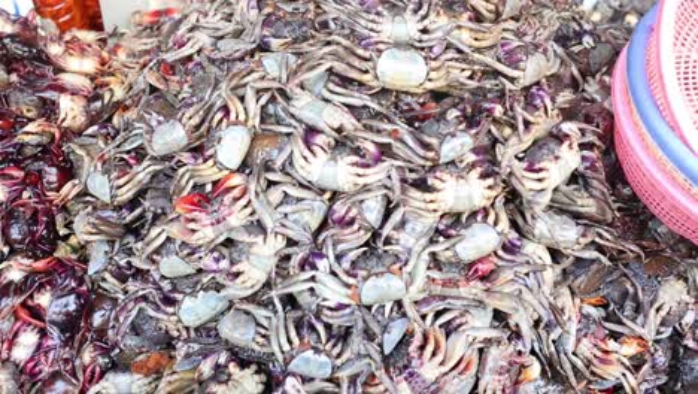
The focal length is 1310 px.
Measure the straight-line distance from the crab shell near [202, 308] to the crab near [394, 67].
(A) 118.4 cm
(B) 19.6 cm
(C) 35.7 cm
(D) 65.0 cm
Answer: B
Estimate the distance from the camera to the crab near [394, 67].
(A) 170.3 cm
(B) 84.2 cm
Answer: B
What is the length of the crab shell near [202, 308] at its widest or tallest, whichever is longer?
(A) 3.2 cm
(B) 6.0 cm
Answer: A
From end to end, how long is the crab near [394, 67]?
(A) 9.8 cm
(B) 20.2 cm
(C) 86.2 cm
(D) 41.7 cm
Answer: A
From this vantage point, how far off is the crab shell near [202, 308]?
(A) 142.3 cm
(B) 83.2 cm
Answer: B
